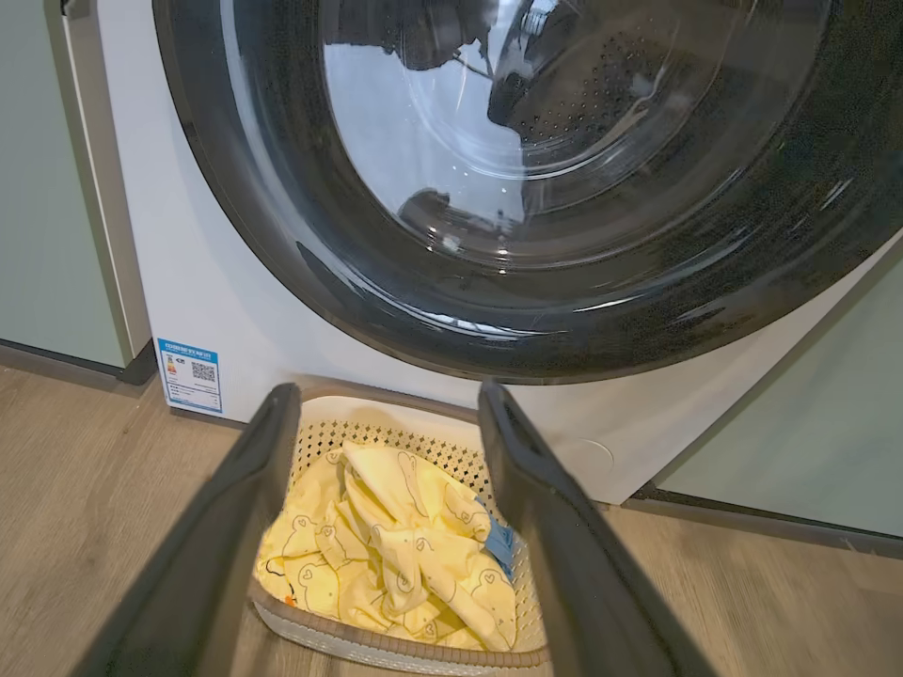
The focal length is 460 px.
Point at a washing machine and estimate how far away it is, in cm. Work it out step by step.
Location: (553, 196)
Edges: (137, 251), (885, 251)
Size in the image = 885 − 137 = 748 px
Real size ≈ 55.2 cm
Depth = focal length × real size ÷ size in the image = 460 × 55.2 ÷ 748 = 33.9 cm
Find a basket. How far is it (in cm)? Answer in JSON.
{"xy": [435, 435], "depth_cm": 50.7}
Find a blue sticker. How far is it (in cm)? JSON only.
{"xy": [189, 365], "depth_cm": 51.3}
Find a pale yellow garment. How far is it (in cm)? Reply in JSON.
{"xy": [377, 560], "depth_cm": 43.1}
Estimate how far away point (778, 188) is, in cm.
27.8
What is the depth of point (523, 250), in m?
0.363
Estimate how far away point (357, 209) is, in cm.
34.5
